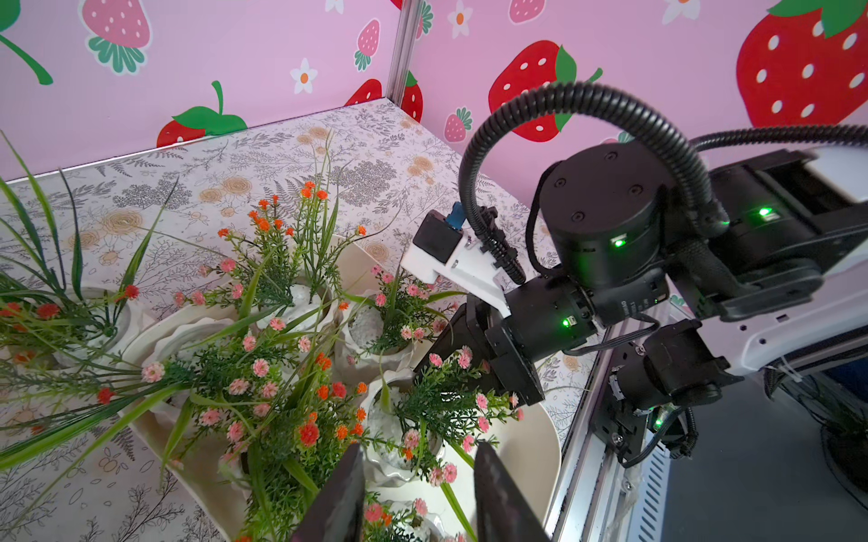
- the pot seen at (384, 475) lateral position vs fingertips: left 1.1 inches
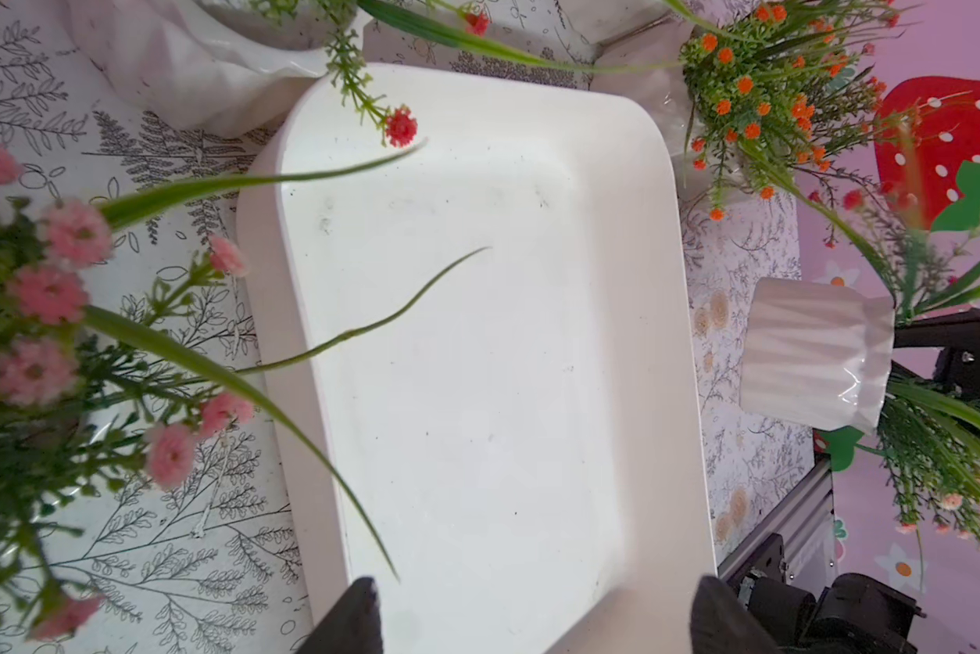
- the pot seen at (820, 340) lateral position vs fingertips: right 6.8 inches
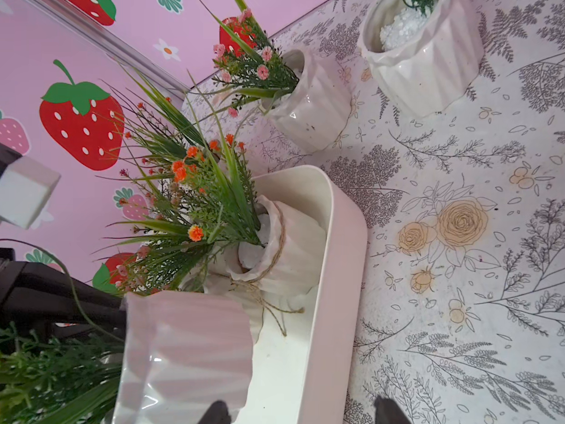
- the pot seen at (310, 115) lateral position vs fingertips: right 0.3 inches
